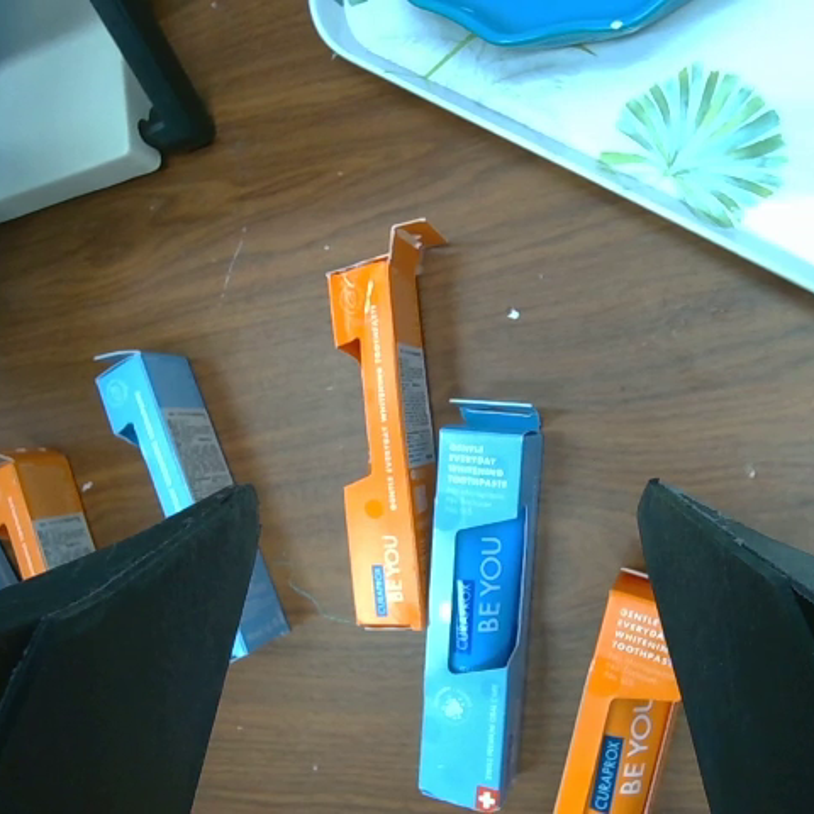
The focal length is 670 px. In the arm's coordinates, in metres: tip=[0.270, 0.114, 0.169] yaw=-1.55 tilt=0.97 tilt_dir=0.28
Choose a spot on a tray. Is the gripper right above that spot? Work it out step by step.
Tray: pixel (802, 134)
Going straight down, the gripper lands at: (576, 472)
Offset right in the image ~ 0.093 m
Offset up in the image ~ 0.132 m
Image right, in the arm's axes = (cos(yaw), sin(yaw)) = (cos(-1.55), sin(-1.55)) = (0.021, -1.000)
Image up, in the arm's axes = (-sin(yaw), cos(yaw)) = (1.000, 0.021)
Move = offset right * image right + offset up * image up = 0.093 * (0.021, -1.000) + 0.132 * (1.000, 0.021) = (0.134, -0.090) m
Target = tip + move = (0.270, 0.114) + (0.134, -0.090) = (0.404, 0.024) m
Length of the move = sqrt(0.134**2 + (-0.090)**2) = 0.161 m
Lined up (within 0.02 m)? 0.161 >= 0.02, so no
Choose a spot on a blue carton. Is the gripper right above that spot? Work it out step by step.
Blue carton: pixel (490, 457)
Going straight down, the gripper lands at: (576, 472)
Offset right in the image ~ -0.029 m
Offset up in the image ~ 0.008 m
Image right, in the arm's axes = (cos(yaw), sin(yaw)) = (cos(-1.55), sin(-1.55)) = (0.021, -1.000)
Image up, in the arm's axes = (-sin(yaw), cos(yaw)) = (1.000, 0.021)
Move = offset right * image right + offset up * image up = -0.029 * (0.021, -1.000) + 0.008 * (1.000, 0.021) = (0.007, 0.029) m
Target = tip + move = (0.270, 0.114) + (0.007, 0.029) = (0.277, 0.143) m
Length of the move = sqrt(0.007**2 + 0.029**2) = 0.030 m
Lined up (within 0.02 m)? 0.030 >= 0.02, so no
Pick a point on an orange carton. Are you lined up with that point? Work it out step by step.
Orange carton: pixel (373, 292)
Going straight down, the gripper lands at: (576, 472)
Offset right in the image ~ -0.077 m
Offset up in the image ~ 0.078 m
Image right, in the arm's axes = (cos(yaw), sin(yaw)) = (cos(-1.55), sin(-1.55)) = (0.021, -1.000)
Image up, in the arm's axes = (-sin(yaw), cos(yaw)) = (1.000, 0.021)
Move = offset right * image right + offset up * image up = -0.077 * (0.021, -1.000) + 0.078 * (1.000, 0.021) = (0.076, 0.079) m
Target = tip + move = (0.270, 0.114) + (0.076, 0.079) = (0.346, 0.193) m
Length of the move = sqrt(0.076**2 + 0.079**2) = 0.110 m
Lined up (within 0.02 m)? 0.110 >= 0.02, so no
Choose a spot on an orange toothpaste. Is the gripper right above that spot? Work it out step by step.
Orange toothpaste: pixel (29, 496)
Going straight down, the gripper lands at: (576, 472)
Offset right in the image ~ -0.294 m
Offset up in the image ~ -0.015 m
Image right, in the arm's axes = (cos(yaw), sin(yaw)) = (cos(-1.55), sin(-1.55)) = (0.021, -1.000)
Image up, in the arm's axes = (-sin(yaw), cos(yaw)) = (1.000, 0.021)
Move = offset right * image right + offset up * image up = -0.294 * (0.021, -1.000) + (-0.015) * (1.000, 0.021) = (-0.021, 0.294) m
Target = tip + move = (0.270, 0.114) + (-0.021, 0.294) = (0.249, 0.408) m
Length of the move = sqrt((-0.021)**2 + 0.294**2) = 0.295 m
Lined up (within 0.02 m)? 0.295 >= 0.02, so no
